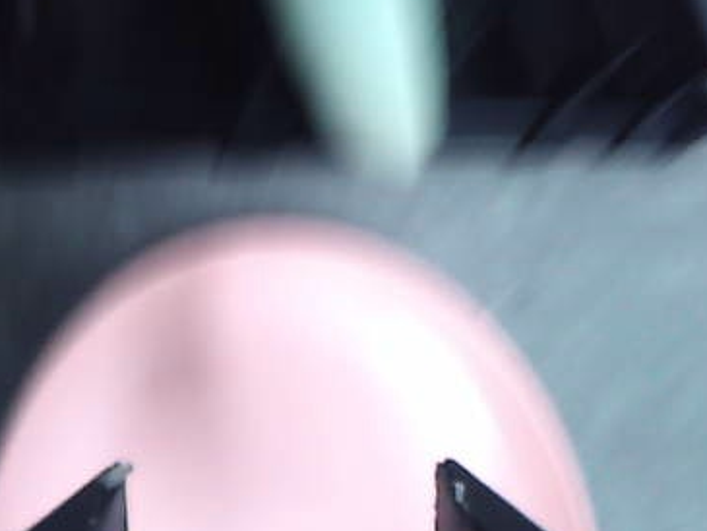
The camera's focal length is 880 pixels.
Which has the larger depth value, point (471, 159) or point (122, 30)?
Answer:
Depth comparison of point (471, 159) and point (122, 30): the farther is point (471, 159).
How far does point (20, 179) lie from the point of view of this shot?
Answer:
Measured from the camera, point (20, 179) is 27.8 centimeters away.
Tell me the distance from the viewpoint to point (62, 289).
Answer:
Point (62, 289) has a depth from the camera of 27.4 centimeters.
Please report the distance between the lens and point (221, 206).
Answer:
Along the camera's viewing axis, point (221, 206) is 31.2 centimeters out.
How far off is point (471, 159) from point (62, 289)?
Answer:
The actual distance between point (62, 289) and point (471, 159) is close to 18.4 centimeters.
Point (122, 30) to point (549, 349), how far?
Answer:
In the real scene, point (122, 30) and point (549, 349) are separated by 20.7 centimeters, point to point.
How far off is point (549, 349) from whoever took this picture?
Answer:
The z-distance from the camera to point (549, 349) is 36.5 centimeters.
